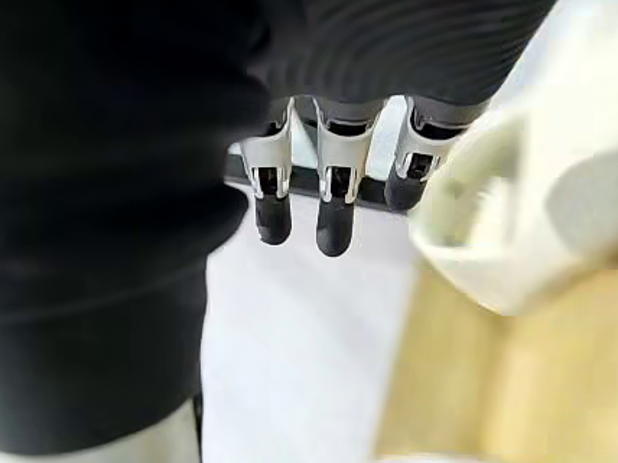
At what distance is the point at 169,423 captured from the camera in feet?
0.20

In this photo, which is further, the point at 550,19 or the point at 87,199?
the point at 550,19

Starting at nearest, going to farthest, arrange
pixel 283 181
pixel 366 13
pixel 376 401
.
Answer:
pixel 366 13
pixel 283 181
pixel 376 401

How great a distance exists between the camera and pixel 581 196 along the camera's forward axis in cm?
17.9

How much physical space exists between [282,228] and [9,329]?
0.13 m

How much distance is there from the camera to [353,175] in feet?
0.48

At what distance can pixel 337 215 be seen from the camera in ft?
0.54

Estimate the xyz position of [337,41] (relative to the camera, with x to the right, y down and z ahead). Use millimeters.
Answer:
(4, -29, 69)

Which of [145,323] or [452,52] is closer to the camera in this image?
[145,323]

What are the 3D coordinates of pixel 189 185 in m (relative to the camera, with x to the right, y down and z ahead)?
(-0.015, -0.006, 0.054)

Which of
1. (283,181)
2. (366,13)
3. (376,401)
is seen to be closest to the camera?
(366,13)

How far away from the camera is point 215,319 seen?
463 millimetres

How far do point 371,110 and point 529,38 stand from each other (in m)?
0.04

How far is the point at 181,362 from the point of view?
61 millimetres

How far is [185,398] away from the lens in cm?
6.3

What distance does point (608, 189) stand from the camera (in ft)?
0.56

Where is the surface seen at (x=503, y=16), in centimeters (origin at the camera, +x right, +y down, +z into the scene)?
(3.0, -3.3, 7.0)

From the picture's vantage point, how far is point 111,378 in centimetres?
5.4

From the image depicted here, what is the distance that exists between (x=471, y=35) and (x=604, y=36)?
0.12 meters

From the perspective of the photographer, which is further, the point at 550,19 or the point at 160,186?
the point at 550,19

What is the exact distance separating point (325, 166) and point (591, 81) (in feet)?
0.34

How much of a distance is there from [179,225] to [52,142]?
16 millimetres

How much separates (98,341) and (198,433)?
3.0cm
